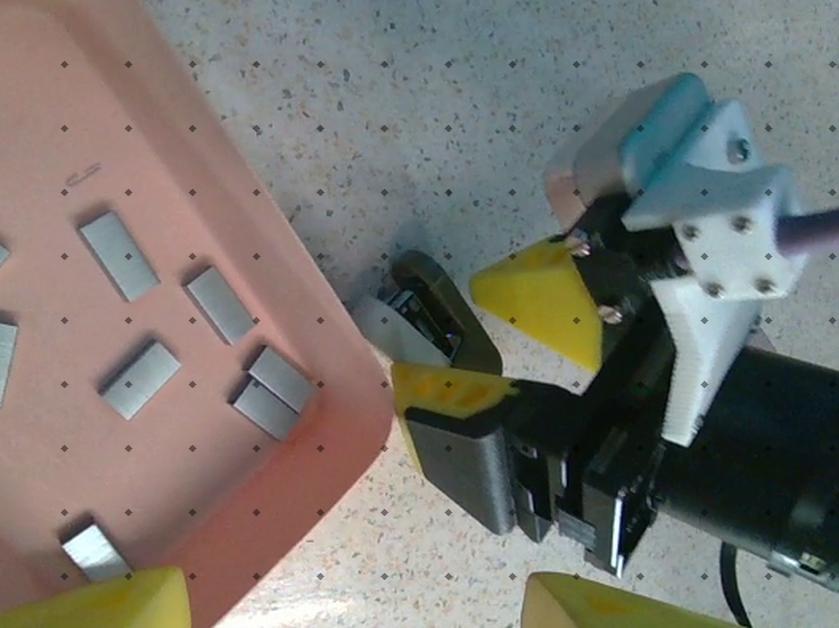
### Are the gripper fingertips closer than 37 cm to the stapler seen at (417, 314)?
yes

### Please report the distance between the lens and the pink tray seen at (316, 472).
approximately 22.0 cm

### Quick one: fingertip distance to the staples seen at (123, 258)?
approximately 14.8 cm

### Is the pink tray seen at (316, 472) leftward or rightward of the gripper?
left

